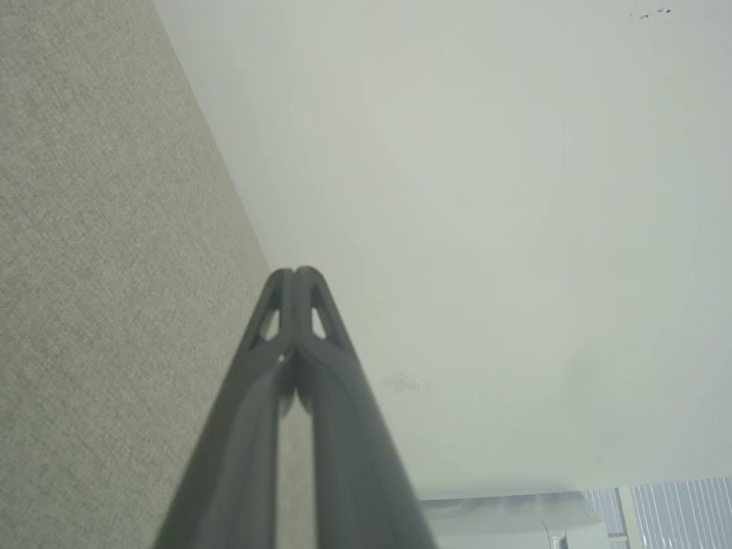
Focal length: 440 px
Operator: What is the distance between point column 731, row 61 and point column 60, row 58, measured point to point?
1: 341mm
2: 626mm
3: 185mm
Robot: 2: 626mm
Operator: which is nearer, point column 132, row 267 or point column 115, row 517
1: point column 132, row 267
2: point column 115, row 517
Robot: 2: point column 115, row 517
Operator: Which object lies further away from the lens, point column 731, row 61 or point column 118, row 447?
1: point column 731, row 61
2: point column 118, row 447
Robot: 1: point column 731, row 61
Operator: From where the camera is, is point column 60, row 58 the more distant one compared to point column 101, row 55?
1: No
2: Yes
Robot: 1: No
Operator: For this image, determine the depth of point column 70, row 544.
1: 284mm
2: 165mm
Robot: 2: 165mm
